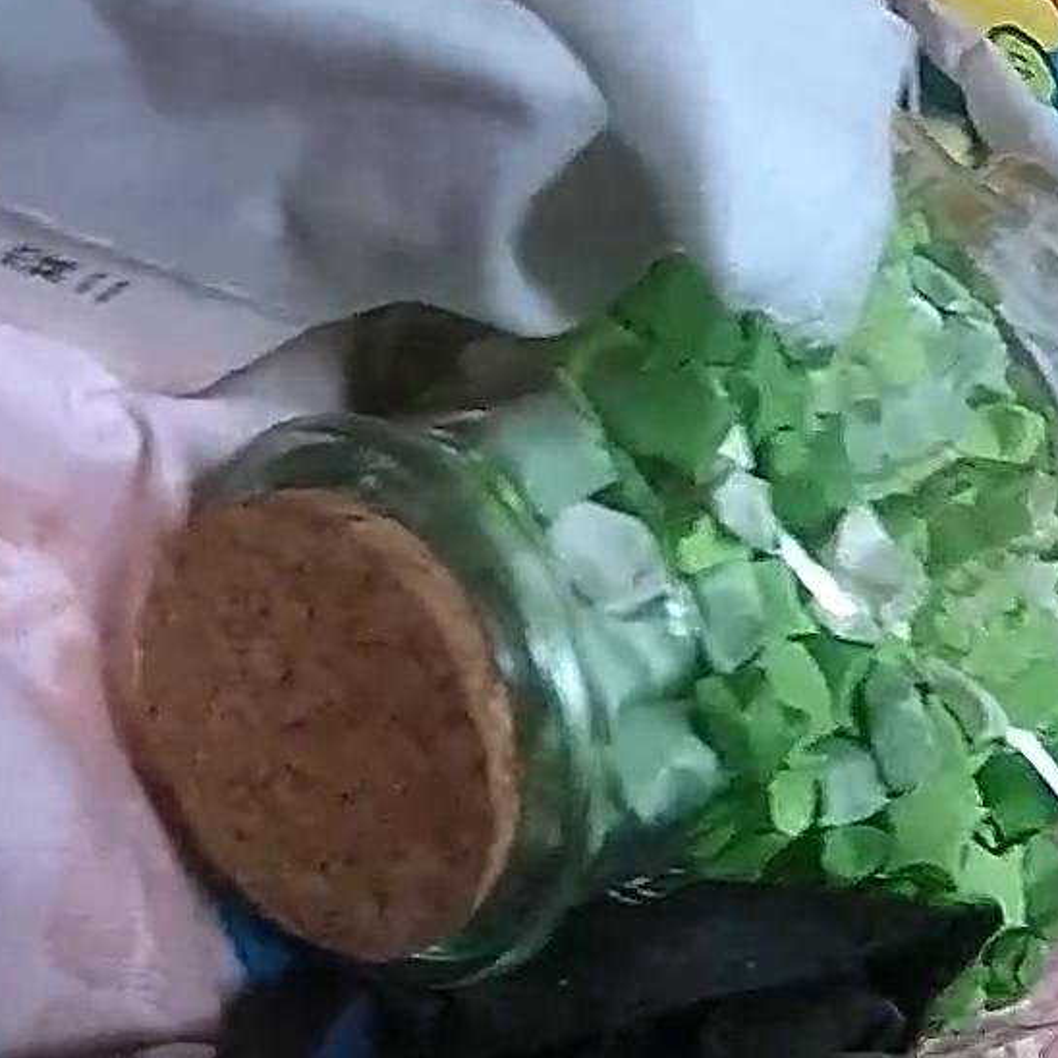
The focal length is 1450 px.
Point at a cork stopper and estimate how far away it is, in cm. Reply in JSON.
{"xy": [323, 711], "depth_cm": 12.5}
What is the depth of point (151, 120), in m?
0.103
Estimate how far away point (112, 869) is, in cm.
12.8
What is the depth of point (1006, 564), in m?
0.182
